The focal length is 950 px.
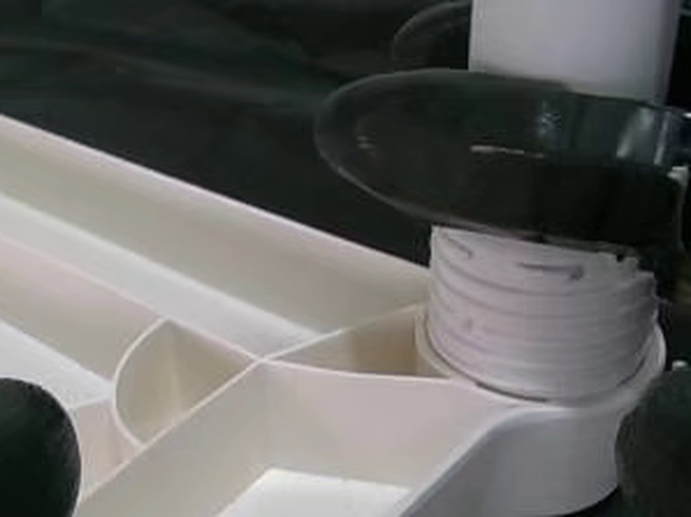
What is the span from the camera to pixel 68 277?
25.0 cm

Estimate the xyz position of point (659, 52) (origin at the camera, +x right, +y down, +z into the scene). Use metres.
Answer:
(0.055, -0.036, 0.176)

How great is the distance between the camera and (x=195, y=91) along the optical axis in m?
0.405

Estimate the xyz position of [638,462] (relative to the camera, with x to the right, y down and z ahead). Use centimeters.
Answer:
(3.0, 2.1, 9.6)

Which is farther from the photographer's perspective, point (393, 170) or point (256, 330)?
point (256, 330)

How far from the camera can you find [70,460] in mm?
93

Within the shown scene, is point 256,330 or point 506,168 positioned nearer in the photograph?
point 506,168

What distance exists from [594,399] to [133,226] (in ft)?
0.480

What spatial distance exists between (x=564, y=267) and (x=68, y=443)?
0.117 metres

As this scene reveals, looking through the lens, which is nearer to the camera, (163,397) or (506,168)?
(506,168)

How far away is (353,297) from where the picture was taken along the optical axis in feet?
0.782

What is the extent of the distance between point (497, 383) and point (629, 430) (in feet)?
0.331

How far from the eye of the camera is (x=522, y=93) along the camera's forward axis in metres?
0.162

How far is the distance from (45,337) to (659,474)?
0.197 metres

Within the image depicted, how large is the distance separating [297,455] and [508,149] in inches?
3.38

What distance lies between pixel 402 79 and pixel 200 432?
0.265ft

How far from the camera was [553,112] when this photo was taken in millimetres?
159

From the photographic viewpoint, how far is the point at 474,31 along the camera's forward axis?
0.620ft

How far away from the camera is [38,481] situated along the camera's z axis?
8.5 centimetres

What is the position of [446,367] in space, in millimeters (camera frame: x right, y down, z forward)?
(22, 24, 207)

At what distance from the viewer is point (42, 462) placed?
8.7cm
